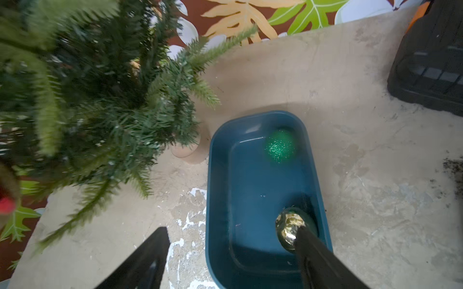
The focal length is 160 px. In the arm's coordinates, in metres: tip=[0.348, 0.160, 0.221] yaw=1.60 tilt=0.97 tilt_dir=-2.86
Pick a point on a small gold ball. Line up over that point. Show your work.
Small gold ball: at (288, 226)
Spot straight below the gripper: (274, 233)
Gap right in the image ~ 0.025 m
Gap up in the image ~ 0.008 m
Image right, in the arm's axes = (cos(yaw), sin(yaw)) = (cos(1.60), sin(1.60)) = (-0.029, 1.000)
Image up, in the arm's axes = (-sin(yaw), cos(yaw)) = (-1.000, -0.029)
Move = gap right * image right + gap up * image up = 0.025 * (-0.029, 1.000) + 0.008 * (-1.000, -0.029) = (-0.009, 0.025) m
Goal = tip + move = (0.348, 0.160) + (-0.009, 0.025) = (0.339, 0.185) m
Distance to move = sqrt((-0.009)**2 + 0.025**2) = 0.027 m
Lined up before the move (within 0.02 m)? 0.027 >= 0.02, so no
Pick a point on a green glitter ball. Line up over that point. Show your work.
Green glitter ball: at (280, 146)
Spot straight below the gripper: (274, 233)
Gap right in the image ~ 0.029 m
Gap up in the image ~ 0.123 m
Image right, in the arm's axes = (cos(yaw), sin(yaw)) = (cos(1.60), sin(1.60)) = (-0.029, 1.000)
Image up, in the arm's axes = (-sin(yaw), cos(yaw)) = (-1.000, -0.029)
Move = gap right * image right + gap up * image up = 0.029 * (-0.029, 1.000) + 0.123 * (-1.000, -0.029) = (-0.124, 0.025) m
Goal = tip + move = (0.348, 0.160) + (-0.124, 0.025) = (0.224, 0.185) m
Distance to move = sqrt((-0.124)**2 + 0.025**2) = 0.126 m
Lined up before the move (within 0.02 m)? 0.126 >= 0.02, so no
